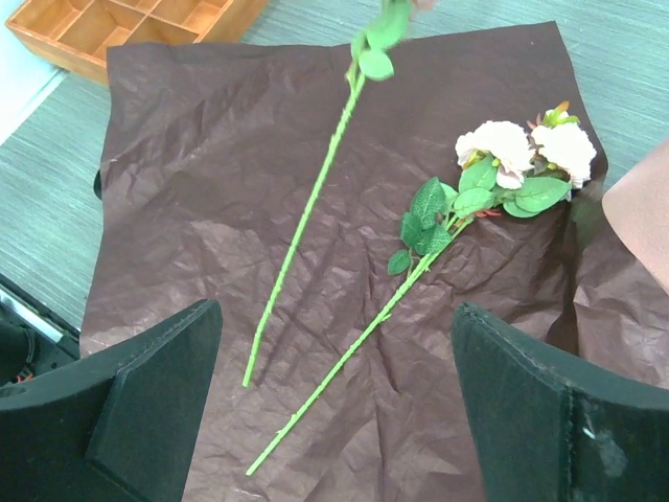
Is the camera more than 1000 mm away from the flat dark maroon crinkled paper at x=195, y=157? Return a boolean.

false

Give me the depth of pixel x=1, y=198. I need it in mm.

533 mm

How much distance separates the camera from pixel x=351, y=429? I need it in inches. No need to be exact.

15 in

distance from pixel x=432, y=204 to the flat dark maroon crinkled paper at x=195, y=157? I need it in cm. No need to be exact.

26 cm

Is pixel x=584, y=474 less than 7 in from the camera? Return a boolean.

true

